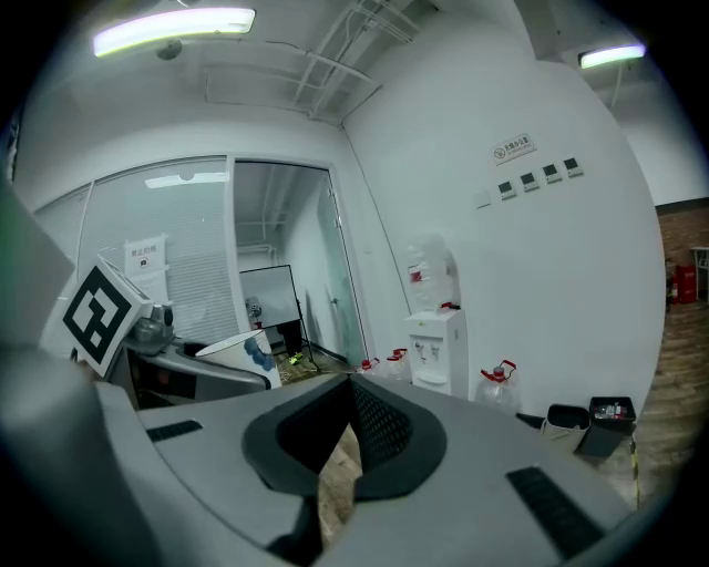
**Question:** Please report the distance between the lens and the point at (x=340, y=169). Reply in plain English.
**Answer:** Relative to the camera, the point at (x=340, y=169) sits at a depth of 1.54 m.

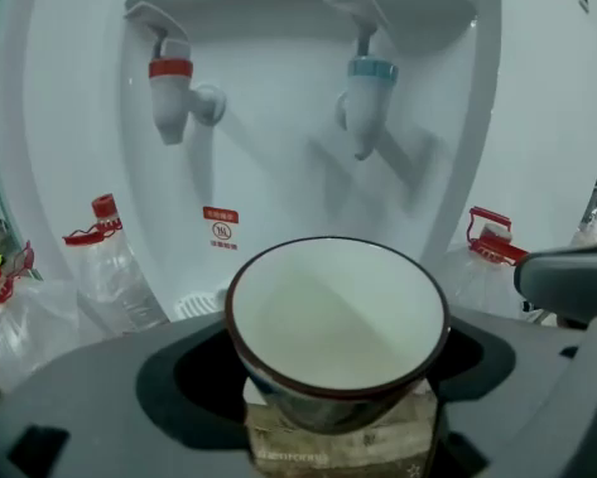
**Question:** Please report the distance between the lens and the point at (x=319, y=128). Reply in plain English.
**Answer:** Relative to the camera, the point at (x=319, y=128) sits at a depth of 0.11 m.

